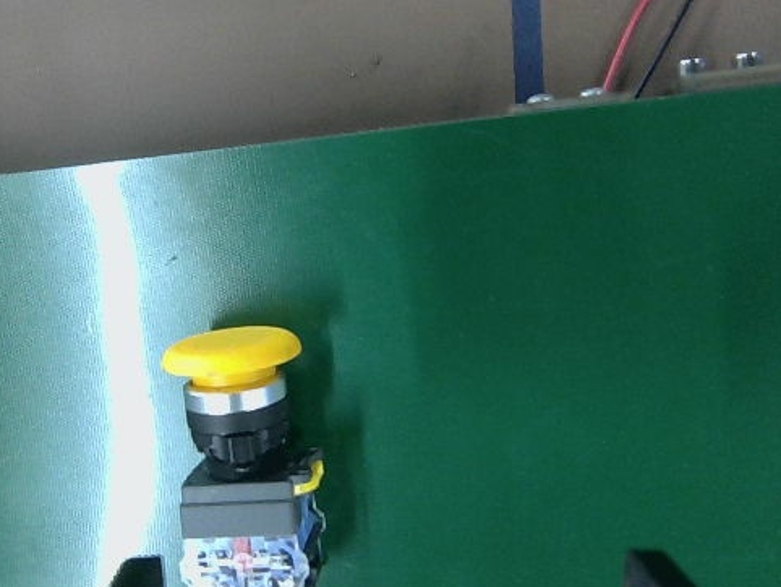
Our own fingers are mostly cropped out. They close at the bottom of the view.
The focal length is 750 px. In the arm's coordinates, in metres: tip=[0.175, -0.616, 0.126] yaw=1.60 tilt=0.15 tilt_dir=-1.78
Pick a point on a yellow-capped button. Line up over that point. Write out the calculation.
Yellow-capped button: pixel (227, 359)
Where the gripper would land: (406, 470)
Error right in the picture ≈ -0.047 m
Error up in the picture ≈ 0.038 m
Picture right, in the arm's axes = (cos(yaw), sin(yaw)) = (cos(1.60), sin(1.60)) = (-0.029, 1.000)
Picture up, in the arm's axes = (-sin(yaw), cos(yaw)) = (-1.000, -0.029)
Move = error right * picture right + error up * picture up = -0.047 * (-0.029, 1.000) + 0.038 * (-1.000, -0.029) = (-0.037, -0.048) m
Target = tip + move = (0.175, -0.616) + (-0.037, -0.048) = (0.138, -0.664) m
Length of the move = sqrt((-0.037)^2 + (-0.048)^2) = 0.061 m
Lined up before moving (within 0.02 m)? 0.061 >= 0.02, so no
